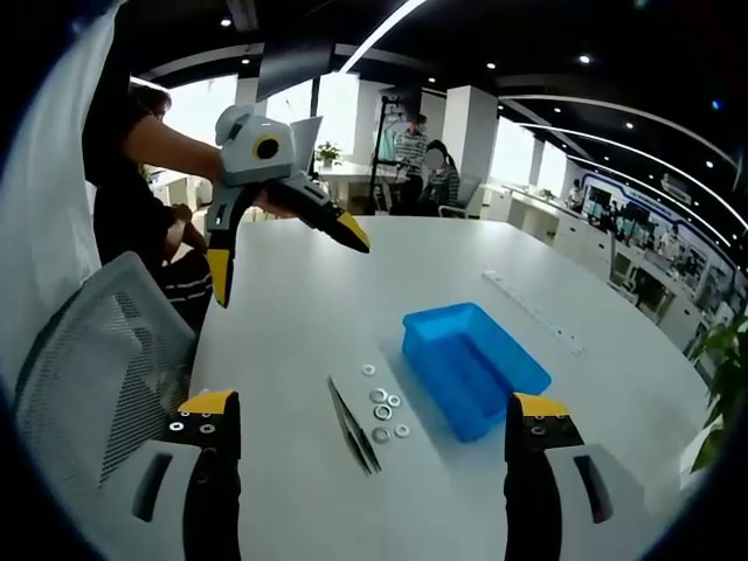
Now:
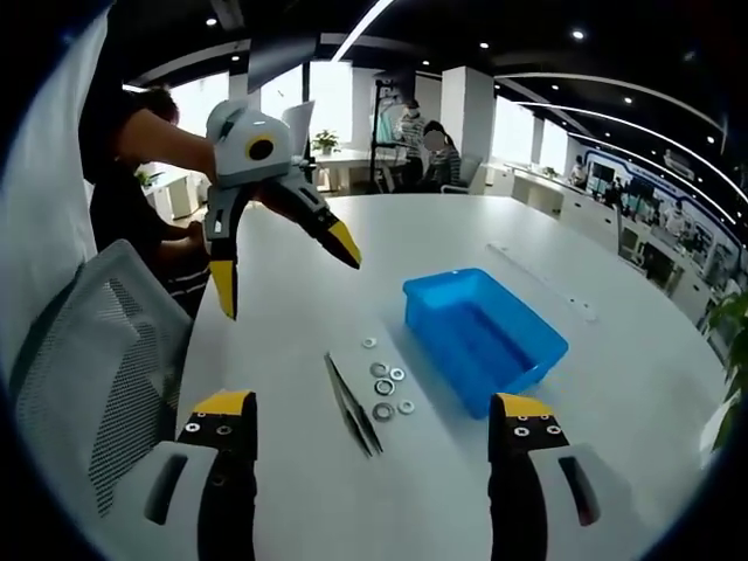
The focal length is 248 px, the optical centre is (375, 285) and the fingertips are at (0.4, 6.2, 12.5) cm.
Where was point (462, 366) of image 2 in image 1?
[454, 395]
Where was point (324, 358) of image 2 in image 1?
[326, 382]
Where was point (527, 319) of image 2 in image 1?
[515, 354]
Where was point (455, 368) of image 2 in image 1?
[447, 397]
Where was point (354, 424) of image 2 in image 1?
[355, 444]
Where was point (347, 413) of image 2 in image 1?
[349, 434]
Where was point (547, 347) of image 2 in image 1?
[532, 381]
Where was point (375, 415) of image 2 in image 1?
[374, 437]
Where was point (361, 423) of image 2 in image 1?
[362, 444]
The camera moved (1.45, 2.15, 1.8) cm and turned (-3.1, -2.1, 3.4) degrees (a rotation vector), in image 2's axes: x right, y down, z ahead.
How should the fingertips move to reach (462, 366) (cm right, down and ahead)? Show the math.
In image 1: (454, 395)
Lens distortion: too large to triangulate
Depth ≈ 20.0 cm
Right of the camera ≈ 7.6 cm
Down from the camera ≈ 7.1 cm
From the fingertips = (right, down, depth) - fingertips = (7.6, 7.1, 20.0) - (0.4, 6.2, 12.5) = (7.2, 0.9, 7.5) cm
Would closing now pinch that exact spot? no
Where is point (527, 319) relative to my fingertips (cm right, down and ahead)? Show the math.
In image 1: (515, 354)
Lens distortion: too large to triangulate
Depth ≈ 24.3 cm
Right of the camera ≈ 17.4 cm
Down from the camera ≈ 3.9 cm
From the fingertips = (right, down, depth) - fingertips = (17.4, 3.9, 24.3) - (0.4, 6.2, 12.5) = (17.0, -2.3, 11.8) cm
Would closing now pinch that exact spot? no
